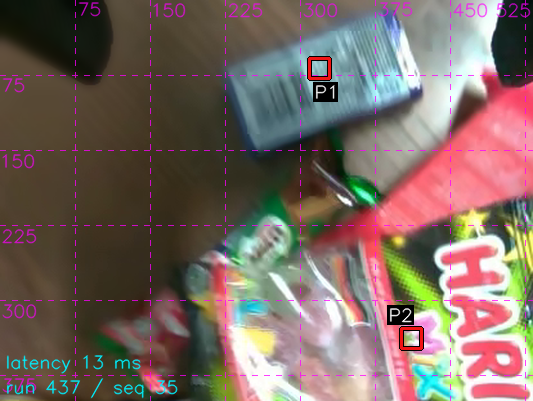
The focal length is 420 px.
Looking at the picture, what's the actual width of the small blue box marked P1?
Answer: 38 millimetres
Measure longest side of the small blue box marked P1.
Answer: 76 millimetres
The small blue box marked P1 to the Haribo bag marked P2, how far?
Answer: 112 millimetres
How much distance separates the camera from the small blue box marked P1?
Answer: 172 millimetres
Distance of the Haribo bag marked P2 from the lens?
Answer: 154 millimetres
